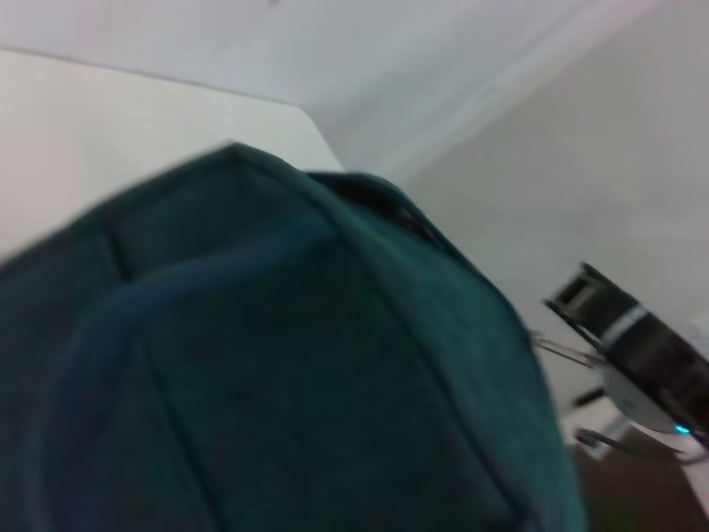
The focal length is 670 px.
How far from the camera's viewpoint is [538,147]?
1.520m

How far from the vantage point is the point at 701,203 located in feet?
4.724

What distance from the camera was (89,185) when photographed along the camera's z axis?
425 millimetres

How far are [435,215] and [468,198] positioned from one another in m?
0.087

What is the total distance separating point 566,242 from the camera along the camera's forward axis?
154.5cm

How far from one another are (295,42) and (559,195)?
1.031 metres

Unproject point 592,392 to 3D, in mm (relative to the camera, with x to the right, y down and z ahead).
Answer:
(571, 289, 1586)

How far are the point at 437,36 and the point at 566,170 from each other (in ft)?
2.561

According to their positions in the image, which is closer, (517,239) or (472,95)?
(472,95)

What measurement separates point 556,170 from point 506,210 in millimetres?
140

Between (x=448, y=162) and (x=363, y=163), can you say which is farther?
(x=448, y=162)

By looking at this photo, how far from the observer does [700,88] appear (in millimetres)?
1393

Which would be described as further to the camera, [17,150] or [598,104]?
[598,104]

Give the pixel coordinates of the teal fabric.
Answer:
[277, 377]

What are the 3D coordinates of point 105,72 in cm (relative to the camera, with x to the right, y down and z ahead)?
(-18.1, -14.8, 51.1)

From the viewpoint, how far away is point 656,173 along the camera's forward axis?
145.5cm

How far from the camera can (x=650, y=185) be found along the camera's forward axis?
1463mm

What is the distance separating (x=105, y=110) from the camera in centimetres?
48.4
